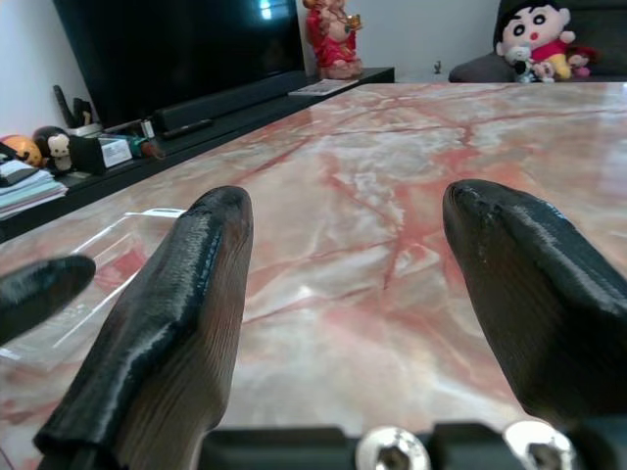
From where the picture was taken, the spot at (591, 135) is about 47.2 cm away.
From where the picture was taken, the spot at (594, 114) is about 54.1 cm away.
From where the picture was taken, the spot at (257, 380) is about 21.5 cm away.
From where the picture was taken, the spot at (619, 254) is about 26.9 cm away.
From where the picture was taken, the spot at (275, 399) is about 20.2 cm away.
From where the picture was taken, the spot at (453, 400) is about 18.8 cm away.
